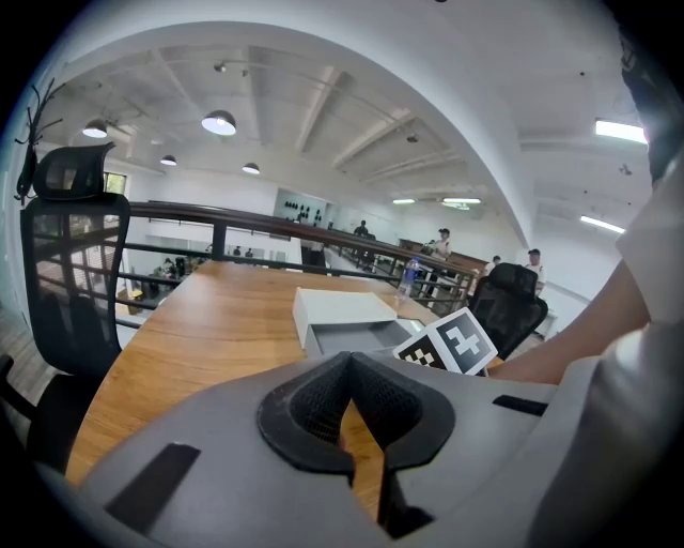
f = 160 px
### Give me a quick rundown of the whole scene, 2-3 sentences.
A fisheye view over a gray gripper looks across a wooden table by a railing, with an open white box, a patterned cube and a bottle near it. Black mesh office chairs stand on either side, and someone's arm reaches in from the right. Beyond the railing is a bright, white-walled open space with a few people in the background.

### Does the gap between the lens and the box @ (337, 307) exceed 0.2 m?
yes

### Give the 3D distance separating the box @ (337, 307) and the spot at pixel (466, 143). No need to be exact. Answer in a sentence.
The spot at pixel (466, 143) lies at a distance from the box @ (337, 307) of about 1.9 m.

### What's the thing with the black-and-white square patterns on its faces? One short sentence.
It's a cube with black-and-white marker patterns on it.

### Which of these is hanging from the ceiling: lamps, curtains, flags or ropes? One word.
Lamps

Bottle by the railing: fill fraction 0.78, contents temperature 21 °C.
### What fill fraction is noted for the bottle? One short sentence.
The bottle's noted fill fraction is 0.78.

